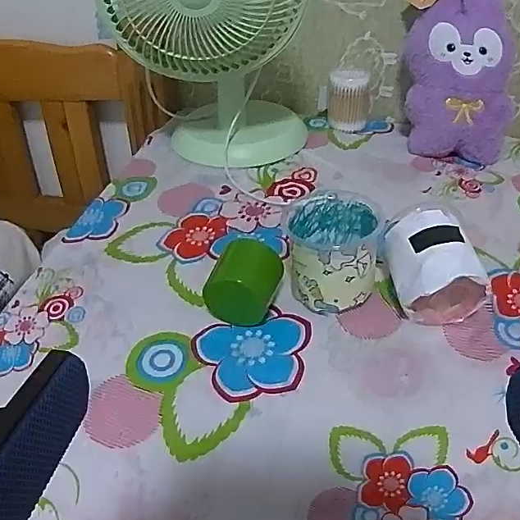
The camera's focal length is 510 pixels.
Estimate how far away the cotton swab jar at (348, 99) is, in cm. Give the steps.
True span ≈ 8.5 cm
Edges: (348, 69), (348, 132)
Apparent span = 132 - 69 = 63 px
Depth = focal length * true span / apparent span = 510 * 8.5 / 63 = 68.8 cm
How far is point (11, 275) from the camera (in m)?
0.606
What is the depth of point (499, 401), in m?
0.313
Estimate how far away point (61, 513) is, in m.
0.237
